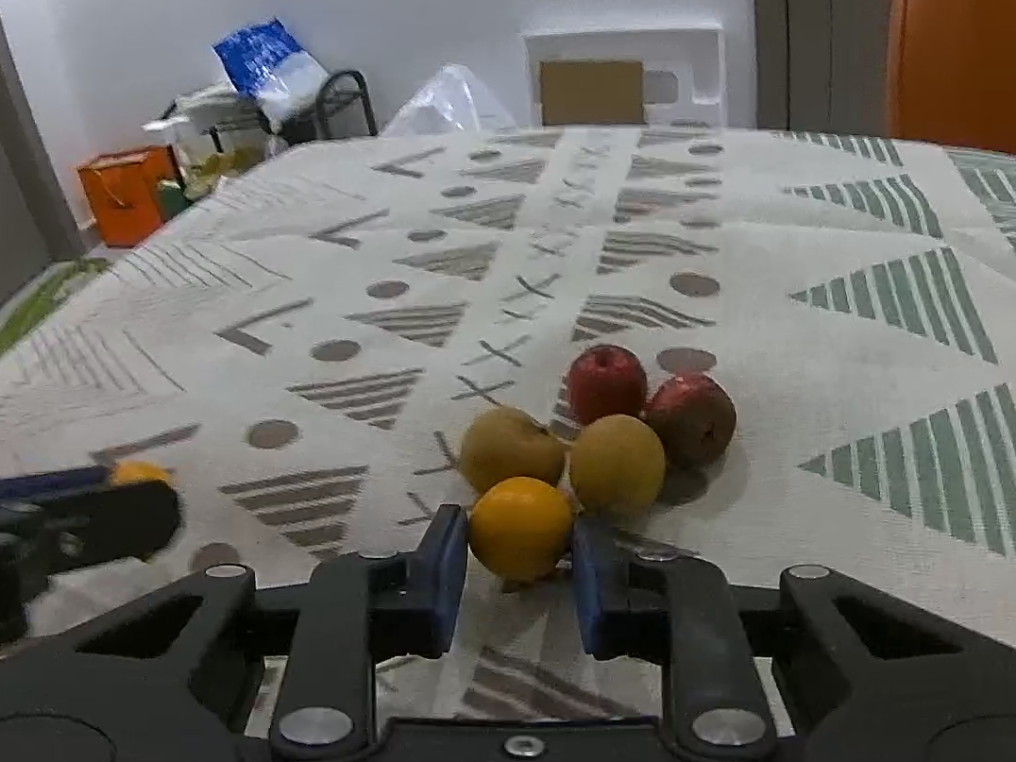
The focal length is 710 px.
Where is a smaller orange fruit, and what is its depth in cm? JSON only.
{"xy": [522, 521], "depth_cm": 13.7}
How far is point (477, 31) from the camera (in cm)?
160.7
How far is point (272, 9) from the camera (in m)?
1.721
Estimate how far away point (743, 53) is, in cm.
142.9
